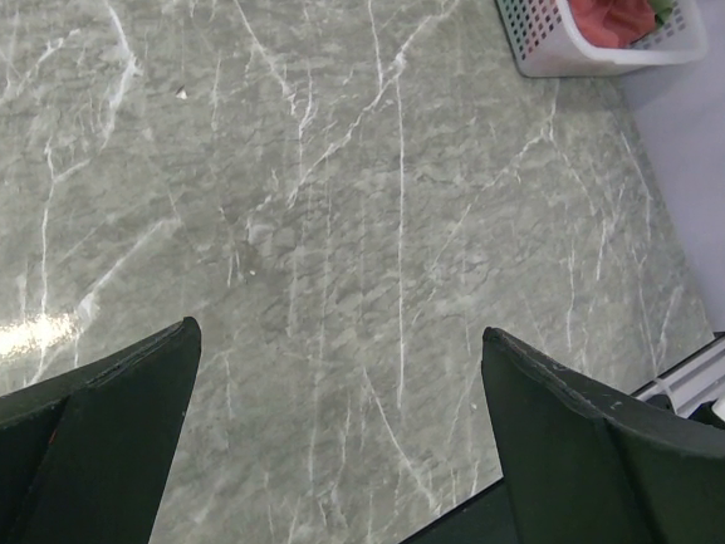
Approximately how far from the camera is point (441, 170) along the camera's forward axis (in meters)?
0.513

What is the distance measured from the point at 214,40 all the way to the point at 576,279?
45.5 cm

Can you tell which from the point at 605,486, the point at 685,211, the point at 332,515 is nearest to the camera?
the point at 605,486

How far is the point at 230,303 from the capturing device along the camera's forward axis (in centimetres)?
38.9

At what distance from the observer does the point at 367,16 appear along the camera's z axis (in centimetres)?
51.1

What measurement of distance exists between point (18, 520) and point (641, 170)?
76.4 centimetres

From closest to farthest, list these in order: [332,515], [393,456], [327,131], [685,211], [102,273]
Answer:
[102,273] → [332,515] → [393,456] → [327,131] → [685,211]

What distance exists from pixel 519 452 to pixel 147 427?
3.42 inches

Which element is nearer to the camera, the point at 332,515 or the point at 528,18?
the point at 332,515

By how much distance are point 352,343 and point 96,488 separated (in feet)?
1.117

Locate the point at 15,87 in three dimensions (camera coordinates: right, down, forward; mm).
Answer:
(-251, -133, 351)

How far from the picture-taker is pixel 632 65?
0.581m

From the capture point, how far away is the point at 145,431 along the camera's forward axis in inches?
4.39

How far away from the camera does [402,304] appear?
18.06 inches

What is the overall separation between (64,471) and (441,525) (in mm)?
415

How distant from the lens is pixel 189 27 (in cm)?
42.0

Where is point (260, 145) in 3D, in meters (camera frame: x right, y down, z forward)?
(-0.089, -0.110, 0.428)

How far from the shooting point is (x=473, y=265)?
50.6cm

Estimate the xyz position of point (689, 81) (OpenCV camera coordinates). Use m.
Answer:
(0.433, -0.253, 0.650)

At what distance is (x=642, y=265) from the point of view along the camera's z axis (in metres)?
0.632

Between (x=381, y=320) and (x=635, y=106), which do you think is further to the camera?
(x=635, y=106)

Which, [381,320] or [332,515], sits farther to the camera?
[381,320]

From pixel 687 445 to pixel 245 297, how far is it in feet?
1.173
